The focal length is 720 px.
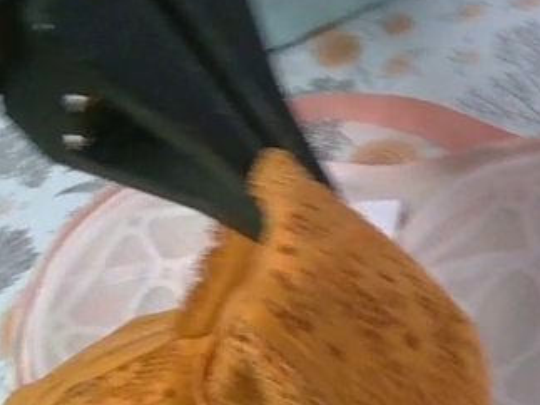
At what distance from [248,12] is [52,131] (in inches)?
2.16

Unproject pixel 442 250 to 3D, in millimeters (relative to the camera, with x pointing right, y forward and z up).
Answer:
(75, 304, -21)

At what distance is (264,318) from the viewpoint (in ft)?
0.348

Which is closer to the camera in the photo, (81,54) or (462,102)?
(81,54)

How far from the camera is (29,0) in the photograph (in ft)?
0.459

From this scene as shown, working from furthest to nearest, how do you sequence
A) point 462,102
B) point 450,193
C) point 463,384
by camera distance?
point 462,102, point 450,193, point 463,384

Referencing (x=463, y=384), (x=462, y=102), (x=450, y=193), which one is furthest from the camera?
(x=462, y=102)

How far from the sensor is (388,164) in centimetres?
36.7

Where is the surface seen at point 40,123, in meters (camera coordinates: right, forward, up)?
(-0.052, 0.176, 0.018)

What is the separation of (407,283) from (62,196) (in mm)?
340

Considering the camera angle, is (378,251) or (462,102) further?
(462,102)

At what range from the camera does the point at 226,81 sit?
0.160 metres

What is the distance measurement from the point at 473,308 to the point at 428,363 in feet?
0.604

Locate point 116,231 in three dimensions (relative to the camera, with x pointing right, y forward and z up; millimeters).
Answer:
(-73, 361, -15)

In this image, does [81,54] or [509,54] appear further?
[509,54]

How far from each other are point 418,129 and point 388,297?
26.4 centimetres

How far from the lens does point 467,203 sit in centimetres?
30.8

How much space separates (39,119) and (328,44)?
0.296 metres

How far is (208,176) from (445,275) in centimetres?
16.0

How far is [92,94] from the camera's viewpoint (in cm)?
15.2

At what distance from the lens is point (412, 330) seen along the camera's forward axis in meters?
0.121

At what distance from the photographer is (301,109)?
1.361 feet

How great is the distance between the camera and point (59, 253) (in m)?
0.355
